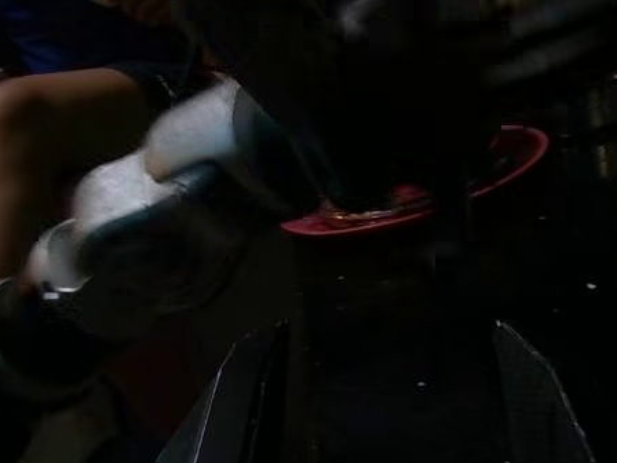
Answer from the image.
Query: What's the camera's distance to the surface at (573, 112)?
Result: 44 cm
Query: What's the camera's distance to the surface at (77, 301)?
Result: 23 cm
Query: What's the camera's distance to the surface at (79, 273)?
Result: 22 cm
Query: What's the camera's distance to the surface at (379, 401)?
Result: 22 cm
Query: What's the camera's distance to the surface at (131, 73)?
Result: 82 cm
